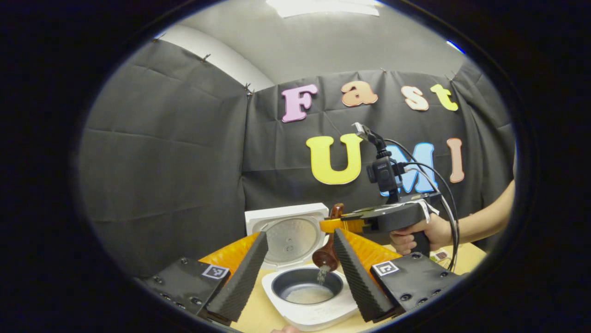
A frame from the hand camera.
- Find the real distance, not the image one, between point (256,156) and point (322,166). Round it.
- 19 inches
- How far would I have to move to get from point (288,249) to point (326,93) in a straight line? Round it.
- 43 inches
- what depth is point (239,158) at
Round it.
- 41 inches
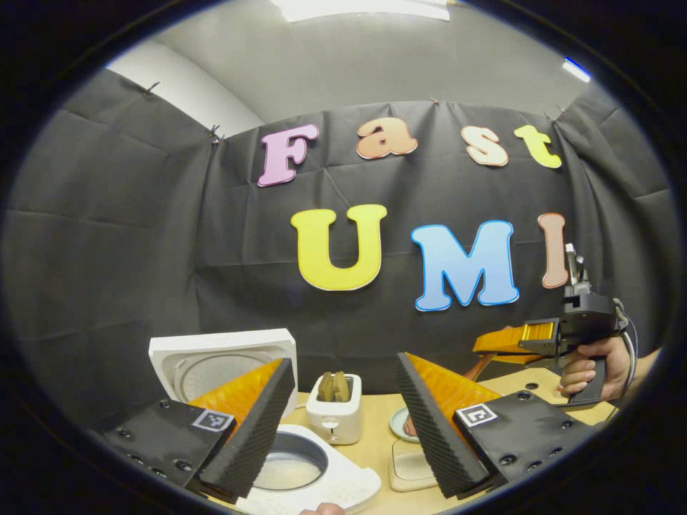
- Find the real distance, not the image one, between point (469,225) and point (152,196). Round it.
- 48 inches
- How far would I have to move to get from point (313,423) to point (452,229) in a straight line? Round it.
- 31 inches
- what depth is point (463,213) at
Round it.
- 28 inches
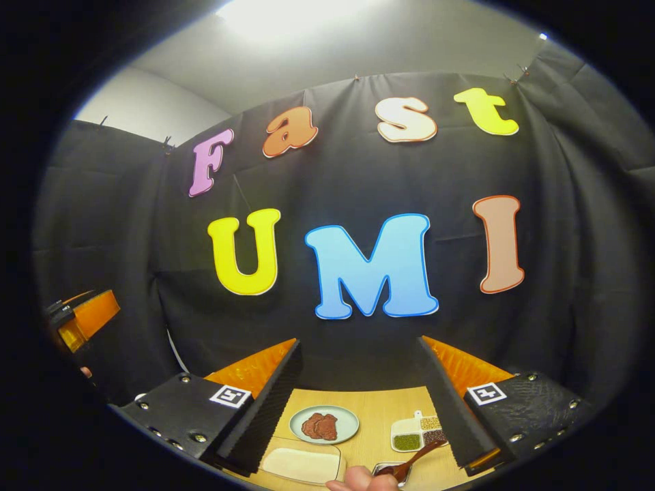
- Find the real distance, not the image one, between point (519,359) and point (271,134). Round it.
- 50 inches
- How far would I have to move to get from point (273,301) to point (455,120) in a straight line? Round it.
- 35 inches
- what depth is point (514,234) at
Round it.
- 17 inches
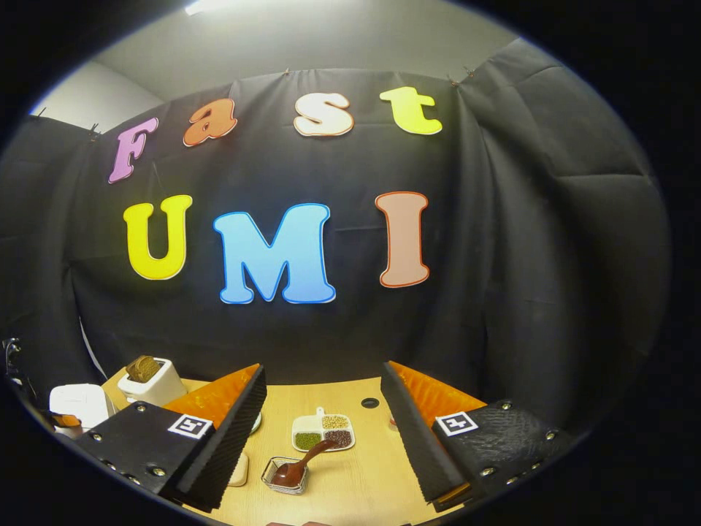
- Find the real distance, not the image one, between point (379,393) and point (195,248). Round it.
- 29 inches
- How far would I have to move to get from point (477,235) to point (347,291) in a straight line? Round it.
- 17 inches
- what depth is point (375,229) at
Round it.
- 25 inches
